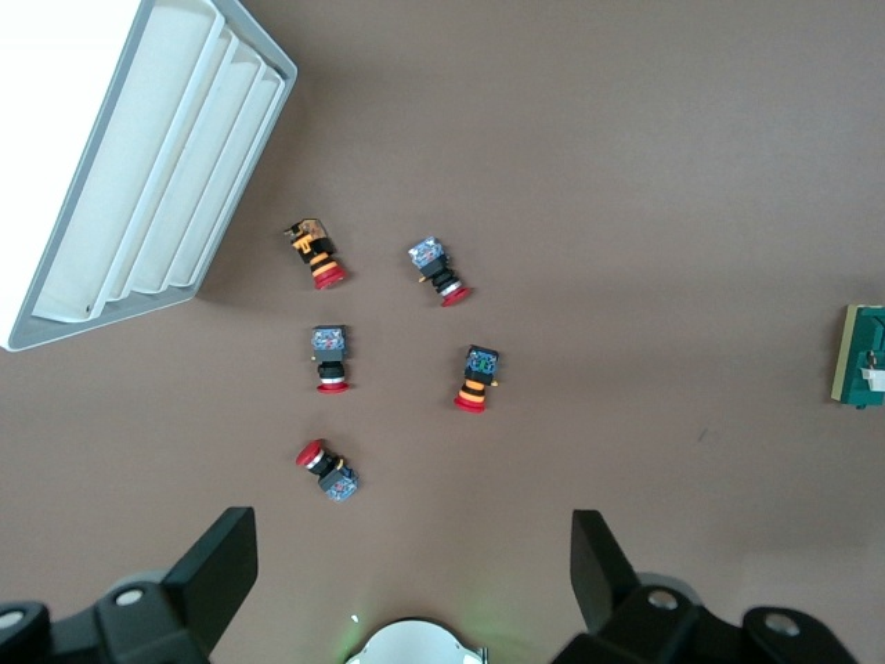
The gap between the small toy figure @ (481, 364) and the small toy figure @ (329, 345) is 12.8 centimeters.
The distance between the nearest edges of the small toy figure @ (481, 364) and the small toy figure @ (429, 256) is 5.4 centimeters.
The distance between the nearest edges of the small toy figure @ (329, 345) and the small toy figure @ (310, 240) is 4.4 centimeters.
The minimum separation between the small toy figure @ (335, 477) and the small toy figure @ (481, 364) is 15.7 centimeters.
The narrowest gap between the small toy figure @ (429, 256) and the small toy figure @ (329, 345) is 10.5 centimeters.
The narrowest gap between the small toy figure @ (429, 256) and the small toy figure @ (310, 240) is 7.3 centimeters.
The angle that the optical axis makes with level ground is 78°.
